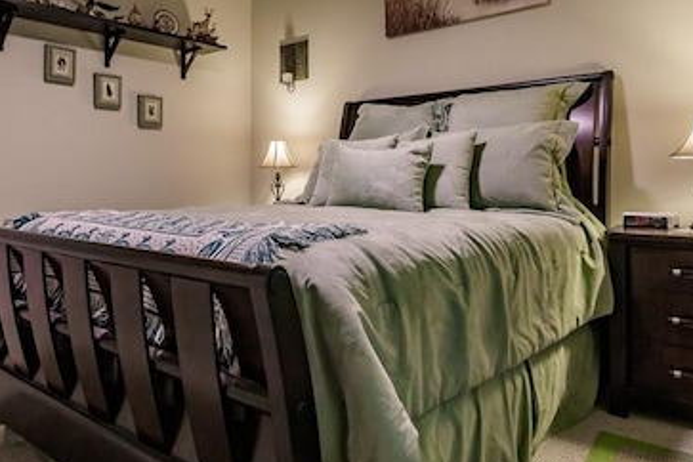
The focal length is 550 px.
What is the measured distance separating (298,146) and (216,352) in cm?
314

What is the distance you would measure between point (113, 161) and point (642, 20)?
3.08 m

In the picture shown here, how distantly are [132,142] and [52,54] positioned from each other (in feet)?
2.42

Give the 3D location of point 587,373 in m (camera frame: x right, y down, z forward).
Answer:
(0.95, 0.56, 2.33)

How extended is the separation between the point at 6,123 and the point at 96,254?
226 cm

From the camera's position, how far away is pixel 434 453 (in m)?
1.31

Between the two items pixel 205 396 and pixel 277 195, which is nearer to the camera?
pixel 205 396

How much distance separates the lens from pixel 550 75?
9.63 ft

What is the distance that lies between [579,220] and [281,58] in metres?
2.66

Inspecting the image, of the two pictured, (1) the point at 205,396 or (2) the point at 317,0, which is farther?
(2) the point at 317,0

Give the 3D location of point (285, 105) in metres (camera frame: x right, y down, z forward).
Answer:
(-0.48, -0.97, 4.13)

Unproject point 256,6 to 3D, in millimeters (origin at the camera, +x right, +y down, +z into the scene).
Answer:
(-728, -1806, 4251)

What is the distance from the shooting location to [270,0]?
4.15 metres

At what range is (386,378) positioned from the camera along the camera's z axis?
1.01 metres

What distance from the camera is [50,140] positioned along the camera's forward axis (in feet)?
10.2

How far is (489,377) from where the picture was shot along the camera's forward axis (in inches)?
59.6

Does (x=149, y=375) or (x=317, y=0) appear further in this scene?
(x=317, y=0)

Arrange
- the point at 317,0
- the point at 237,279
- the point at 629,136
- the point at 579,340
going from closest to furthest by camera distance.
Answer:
1. the point at 237,279
2. the point at 579,340
3. the point at 629,136
4. the point at 317,0

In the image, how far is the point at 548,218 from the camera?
2.16 m

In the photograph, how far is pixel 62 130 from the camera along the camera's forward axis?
317 cm

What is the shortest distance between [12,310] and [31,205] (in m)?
1.75

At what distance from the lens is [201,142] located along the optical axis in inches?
159

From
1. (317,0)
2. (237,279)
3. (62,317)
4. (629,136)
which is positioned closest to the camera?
(237,279)
